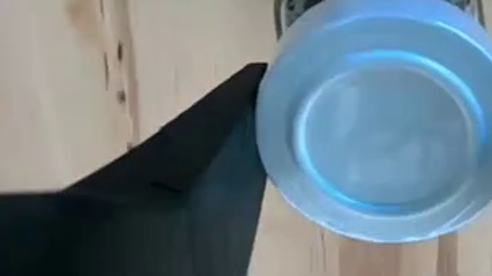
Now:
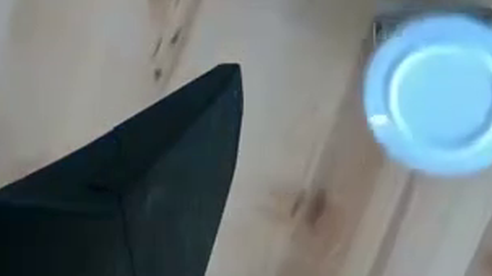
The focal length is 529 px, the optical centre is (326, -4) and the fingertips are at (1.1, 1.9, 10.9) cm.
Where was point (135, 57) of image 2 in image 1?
[89, 85]
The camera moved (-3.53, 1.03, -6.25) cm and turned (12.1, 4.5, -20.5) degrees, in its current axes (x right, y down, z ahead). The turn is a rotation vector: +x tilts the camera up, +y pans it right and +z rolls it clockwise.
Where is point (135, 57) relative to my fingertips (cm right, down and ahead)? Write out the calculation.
Match in image 1: (89, 85)
Lens distortion: small
Corrected for the turn = (89, 85) rotated by (-12.1, -4.5, 20.5) degrees = (-12, 103)
Parallax in x = -12 - 135 = -147 px
Pixels from centre = -12 - 326 = -338 px
Depth = (focal length × move right - pixels from centre × move ahead) / parallax = (529 × (-3.53) - (-338) × (-6.25)) / (-147) = (-1867.37 - 2112.5) / (-147) = -3979.87 / (-147) = 27.1 cm
Right of the camera = (x - centre x) × depth / focal length = (135 - 326) × 27.1 / 529 = -9.8 cm
Down from the camera = (y - centre y) × depth / focal length = (57 - (-4)) × 27.1 / 529 = 3.1 cm
From the fingertips = (right, down, depth) - fingertips = (-9.8, 3.1, 27.1) - (1.1, 1.9, 10.9) = (-10.9, 1.2, 16.2) cm
Between the fingers? no
